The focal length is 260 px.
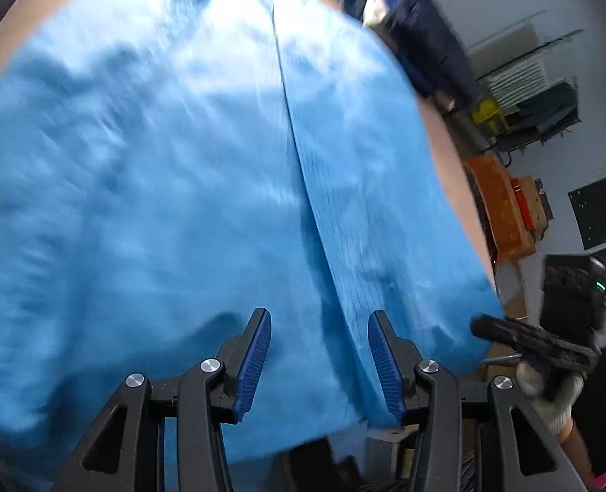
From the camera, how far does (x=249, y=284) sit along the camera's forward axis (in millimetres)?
146

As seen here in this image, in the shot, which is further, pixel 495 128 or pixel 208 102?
pixel 495 128

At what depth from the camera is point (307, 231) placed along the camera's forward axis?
18.1 cm

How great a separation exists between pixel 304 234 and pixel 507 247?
1.72m

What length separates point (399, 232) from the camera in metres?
0.23

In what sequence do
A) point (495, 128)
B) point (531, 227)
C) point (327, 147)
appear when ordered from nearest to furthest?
1. point (327, 147)
2. point (531, 227)
3. point (495, 128)

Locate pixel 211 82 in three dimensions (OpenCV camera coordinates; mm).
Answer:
(-74, -130, 170)

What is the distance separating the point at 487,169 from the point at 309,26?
1696 millimetres

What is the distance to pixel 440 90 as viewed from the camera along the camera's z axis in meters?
0.39

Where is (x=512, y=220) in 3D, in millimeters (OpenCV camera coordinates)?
(1340, -176, 1280)

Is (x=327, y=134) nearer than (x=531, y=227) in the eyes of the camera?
Yes

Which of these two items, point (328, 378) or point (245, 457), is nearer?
point (245, 457)

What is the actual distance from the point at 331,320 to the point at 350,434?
3.72 inches

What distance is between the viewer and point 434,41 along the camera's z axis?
32.1cm

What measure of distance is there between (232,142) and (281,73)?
118 mm

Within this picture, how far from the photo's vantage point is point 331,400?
15.1 cm

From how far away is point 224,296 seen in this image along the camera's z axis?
136 millimetres

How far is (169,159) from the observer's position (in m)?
0.14

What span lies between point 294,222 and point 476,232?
1.406 feet

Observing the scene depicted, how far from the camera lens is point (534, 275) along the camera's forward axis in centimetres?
212.3

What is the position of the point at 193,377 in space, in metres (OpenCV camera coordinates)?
(-0.034, 0.040, 0.068)

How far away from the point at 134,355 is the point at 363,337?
0.474 feet

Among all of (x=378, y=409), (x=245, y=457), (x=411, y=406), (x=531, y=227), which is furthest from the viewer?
(x=531, y=227)
